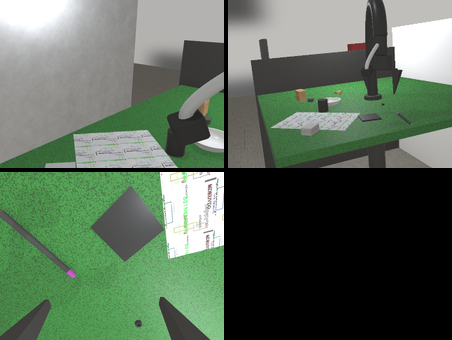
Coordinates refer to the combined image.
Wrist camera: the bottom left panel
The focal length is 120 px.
Question: Work out how the tool tip must move in its own frame to touch the pen near (36, 243). Measure in inches.
Answer: 3.9 in left, 1.1 in up, 3.1 in forward

Question: Measure the gap from the fingertips to the nut near (138, 323). Measure in inches.
Answer: 6.7 in

Question: Do you know how far the fingertips are from the tile near (127, 225)? Measure in inches.
Answer: 4.1 in

